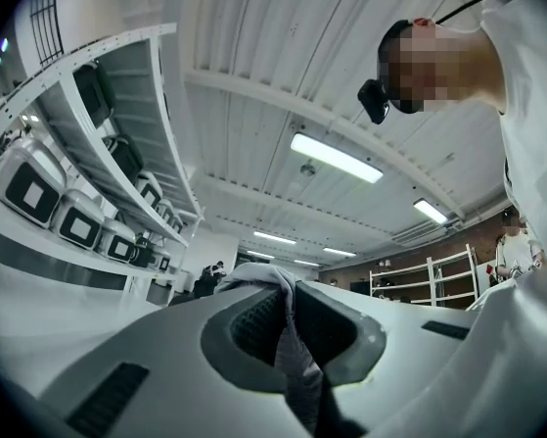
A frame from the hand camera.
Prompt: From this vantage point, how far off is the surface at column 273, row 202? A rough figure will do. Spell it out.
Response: Ten feet.

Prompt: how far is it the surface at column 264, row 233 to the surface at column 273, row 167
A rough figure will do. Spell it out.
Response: Seven feet.

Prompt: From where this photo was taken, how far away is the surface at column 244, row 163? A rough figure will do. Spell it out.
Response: Eight feet.

